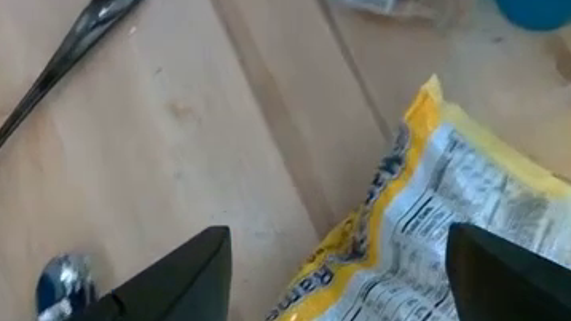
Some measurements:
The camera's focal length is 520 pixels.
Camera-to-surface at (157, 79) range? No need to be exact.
24 centimeters
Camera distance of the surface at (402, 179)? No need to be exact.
18 centimeters
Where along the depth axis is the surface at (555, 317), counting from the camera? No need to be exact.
7 centimeters
